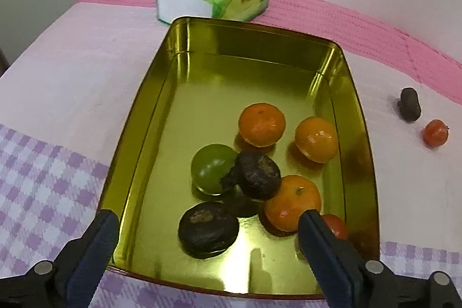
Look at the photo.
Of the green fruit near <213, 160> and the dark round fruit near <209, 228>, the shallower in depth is the dark round fruit.
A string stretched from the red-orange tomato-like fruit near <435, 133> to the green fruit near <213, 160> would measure 26 cm.
